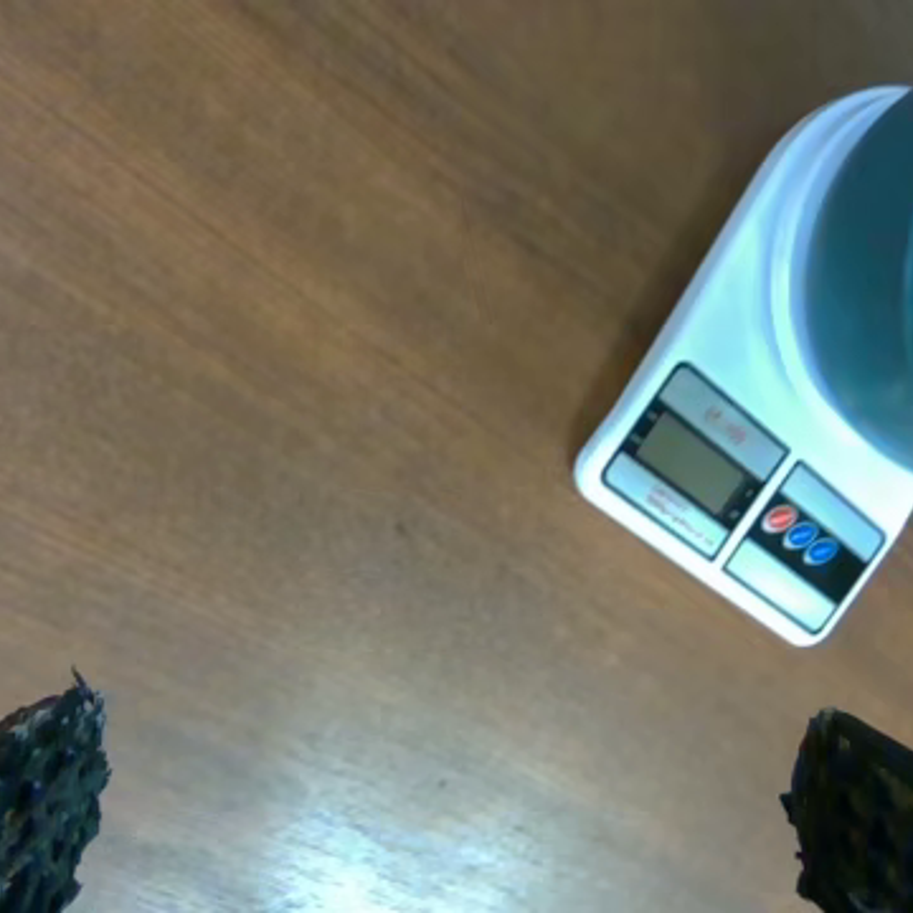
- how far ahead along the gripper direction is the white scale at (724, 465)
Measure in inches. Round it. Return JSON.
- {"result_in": 9}
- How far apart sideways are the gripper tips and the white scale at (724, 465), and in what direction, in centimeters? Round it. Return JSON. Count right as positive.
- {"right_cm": 10}
